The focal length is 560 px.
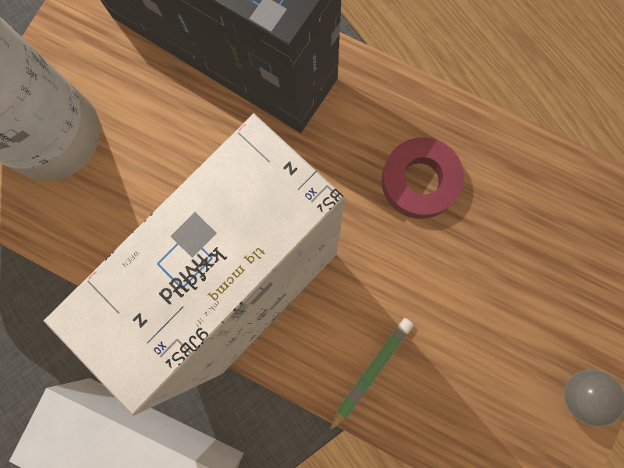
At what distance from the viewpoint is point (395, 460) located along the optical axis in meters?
1.109

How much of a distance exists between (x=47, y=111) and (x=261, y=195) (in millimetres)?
236

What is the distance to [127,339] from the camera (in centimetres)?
25.1

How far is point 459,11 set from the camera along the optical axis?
1261 millimetres

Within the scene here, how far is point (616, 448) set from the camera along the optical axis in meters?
1.102

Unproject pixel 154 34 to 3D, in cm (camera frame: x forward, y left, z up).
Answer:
(48.3, 13.7, 17.3)

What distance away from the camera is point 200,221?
25.9cm

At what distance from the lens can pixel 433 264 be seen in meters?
0.471

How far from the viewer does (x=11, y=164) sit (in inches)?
17.42

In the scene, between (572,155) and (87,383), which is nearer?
(87,383)

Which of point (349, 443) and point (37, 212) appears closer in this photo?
point (37, 212)

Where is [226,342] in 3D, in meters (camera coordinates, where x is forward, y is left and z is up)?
(0.317, 0.049, -0.062)

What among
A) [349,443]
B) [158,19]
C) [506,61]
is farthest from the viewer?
[506,61]

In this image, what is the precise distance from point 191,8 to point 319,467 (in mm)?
965

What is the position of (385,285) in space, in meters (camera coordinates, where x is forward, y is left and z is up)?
(0.469, -0.062, -0.044)

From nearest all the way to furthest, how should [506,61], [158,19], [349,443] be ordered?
[158,19] → [349,443] → [506,61]

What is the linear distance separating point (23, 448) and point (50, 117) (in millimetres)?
237

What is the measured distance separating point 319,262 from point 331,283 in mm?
71

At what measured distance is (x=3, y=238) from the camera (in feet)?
1.586

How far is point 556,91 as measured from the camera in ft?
4.017

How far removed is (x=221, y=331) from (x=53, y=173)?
11.41 inches

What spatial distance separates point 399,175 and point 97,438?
0.993ft
